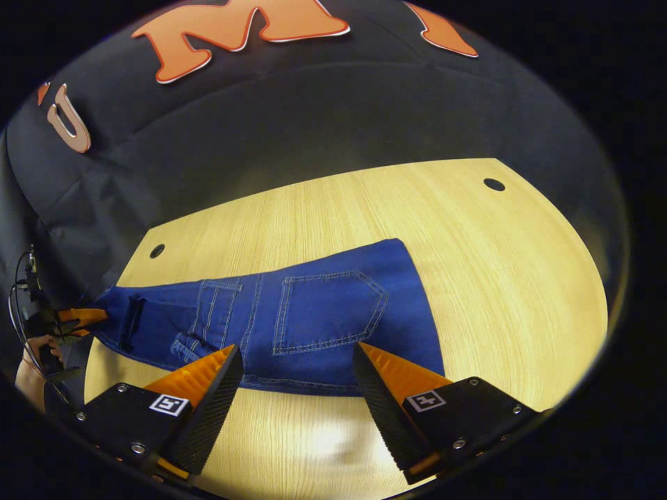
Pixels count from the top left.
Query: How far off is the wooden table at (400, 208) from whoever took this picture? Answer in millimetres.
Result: It's about 386 millimetres away.
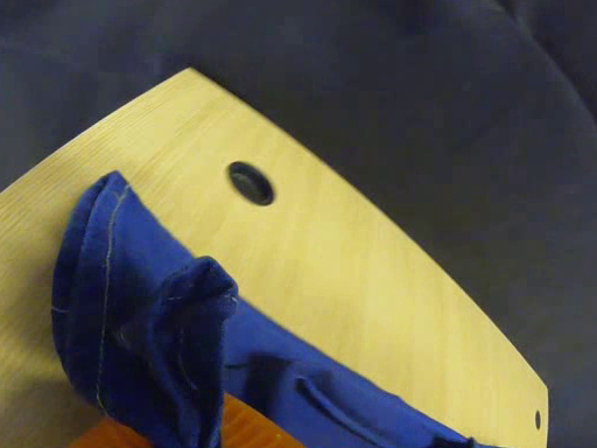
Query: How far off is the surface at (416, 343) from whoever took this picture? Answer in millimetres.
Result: It's about 410 millimetres away.
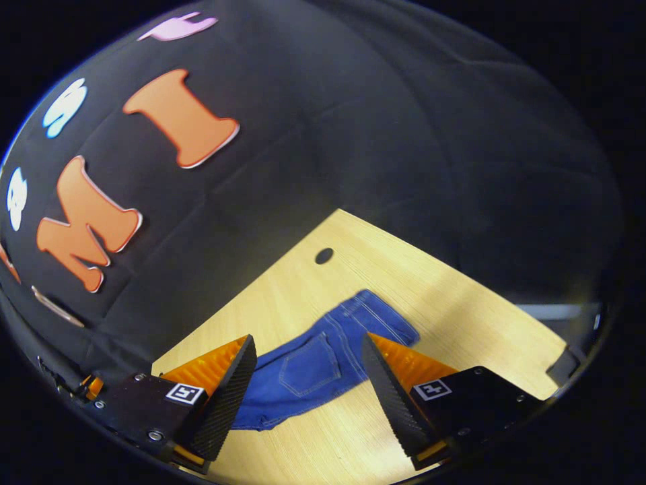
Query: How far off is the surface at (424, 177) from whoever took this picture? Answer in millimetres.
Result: It's about 393 millimetres away.
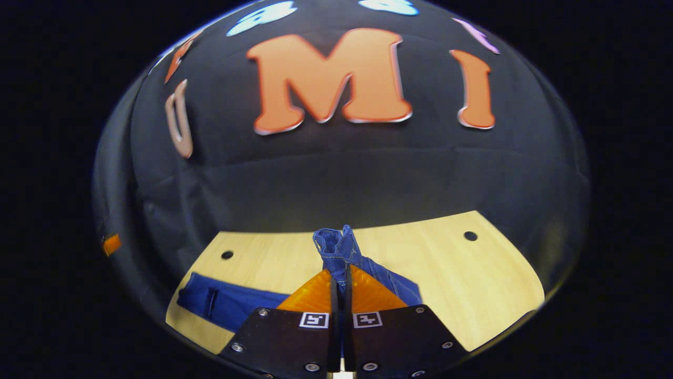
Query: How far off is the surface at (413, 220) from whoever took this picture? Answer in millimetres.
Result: It's about 423 millimetres away.
